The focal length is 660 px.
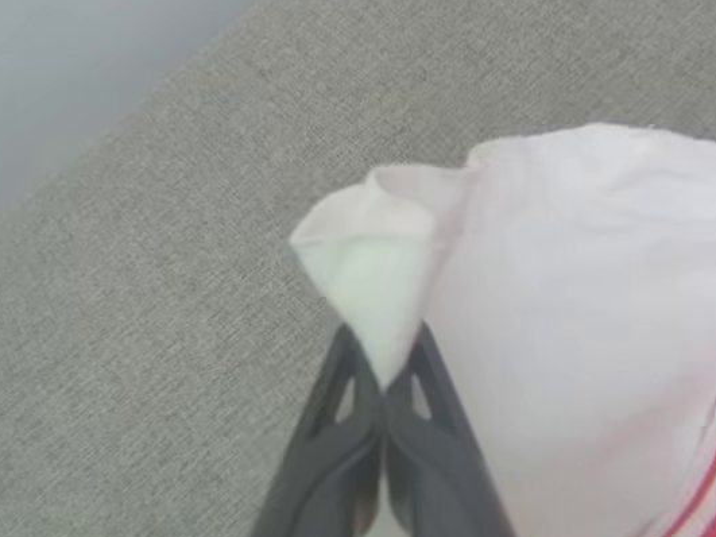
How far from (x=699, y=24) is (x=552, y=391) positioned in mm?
138

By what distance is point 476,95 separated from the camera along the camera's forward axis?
22.0cm

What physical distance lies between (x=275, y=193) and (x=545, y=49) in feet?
0.341

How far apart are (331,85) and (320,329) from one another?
3.63 inches

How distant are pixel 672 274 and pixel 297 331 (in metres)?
0.108

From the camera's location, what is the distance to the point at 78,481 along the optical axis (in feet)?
0.666

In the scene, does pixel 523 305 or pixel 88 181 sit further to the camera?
pixel 88 181

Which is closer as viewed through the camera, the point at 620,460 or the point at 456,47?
the point at 620,460

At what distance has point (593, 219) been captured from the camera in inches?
6.57

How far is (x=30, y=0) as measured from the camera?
1.123 ft

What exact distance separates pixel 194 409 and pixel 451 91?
133 millimetres

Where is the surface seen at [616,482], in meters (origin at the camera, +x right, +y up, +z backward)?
(0.065, -0.054, -0.159)

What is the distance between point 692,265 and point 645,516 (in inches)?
2.58

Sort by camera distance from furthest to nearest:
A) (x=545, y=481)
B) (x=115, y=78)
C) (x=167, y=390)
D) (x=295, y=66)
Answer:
1. (x=115, y=78)
2. (x=295, y=66)
3. (x=167, y=390)
4. (x=545, y=481)

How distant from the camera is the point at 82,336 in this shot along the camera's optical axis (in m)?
0.223

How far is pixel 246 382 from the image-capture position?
0.201 metres

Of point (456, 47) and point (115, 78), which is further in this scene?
point (115, 78)

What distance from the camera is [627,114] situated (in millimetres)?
202

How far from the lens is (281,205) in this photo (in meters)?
0.222

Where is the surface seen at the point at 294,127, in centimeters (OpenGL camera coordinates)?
(-2.2, 5.0, -23.5)

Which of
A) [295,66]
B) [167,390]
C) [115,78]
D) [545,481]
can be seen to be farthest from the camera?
[115,78]

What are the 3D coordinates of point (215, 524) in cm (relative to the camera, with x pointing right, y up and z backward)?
(-4.0, -7.2, -18.7)

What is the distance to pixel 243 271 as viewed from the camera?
0.711 ft
